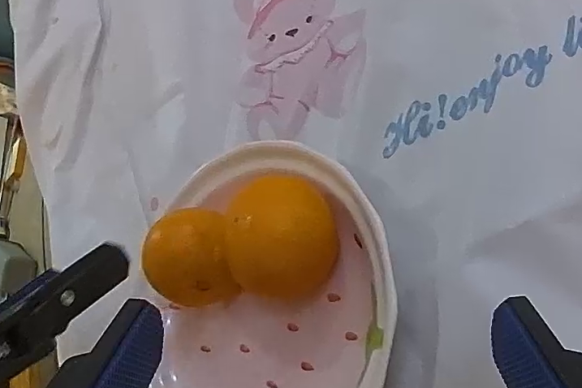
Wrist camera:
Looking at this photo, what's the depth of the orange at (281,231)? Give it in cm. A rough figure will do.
23

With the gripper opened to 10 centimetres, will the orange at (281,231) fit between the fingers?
Yes

